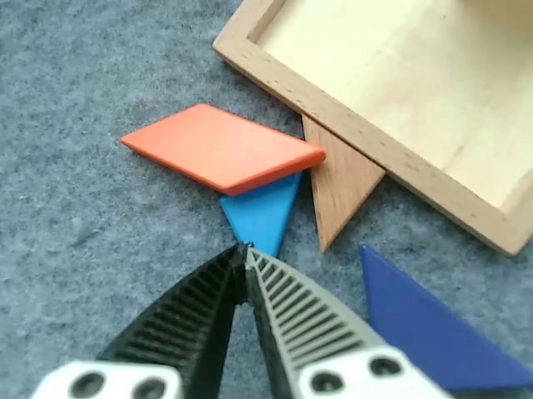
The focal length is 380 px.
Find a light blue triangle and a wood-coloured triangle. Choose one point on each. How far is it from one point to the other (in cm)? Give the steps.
Light blue triangle: pixel (262, 212), depth ≈ 12.5 cm
Wood-coloured triangle: pixel (342, 179), depth ≈ 12.0 cm
Offset across the image ≈ 2.8 cm
Depth offset = 12.5 - 12.0 = 0.5 cm
Total distance = √(offset across the image² + depth offset²) = √(2.8² + 0.5²) = 2.8 cm
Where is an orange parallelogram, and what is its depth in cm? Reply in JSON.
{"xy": [221, 148], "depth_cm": 12.2}
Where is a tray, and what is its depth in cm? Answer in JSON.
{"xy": [375, 75], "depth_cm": 12.7}
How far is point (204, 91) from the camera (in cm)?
14.0
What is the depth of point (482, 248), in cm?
12.2
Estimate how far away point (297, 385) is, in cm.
7.0
